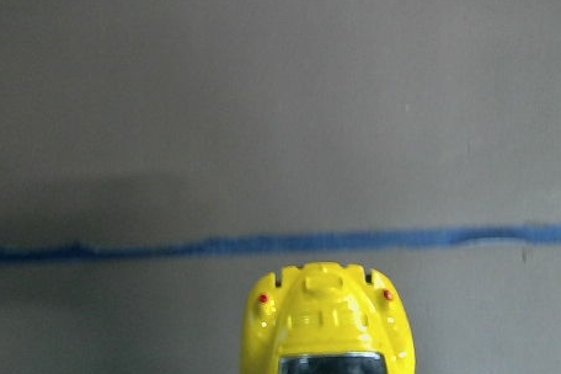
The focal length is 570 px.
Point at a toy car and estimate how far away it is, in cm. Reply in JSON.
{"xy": [334, 305], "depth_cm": 15.6}
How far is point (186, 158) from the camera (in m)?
0.26
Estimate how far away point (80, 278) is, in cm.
26.5
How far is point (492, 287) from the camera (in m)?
0.28
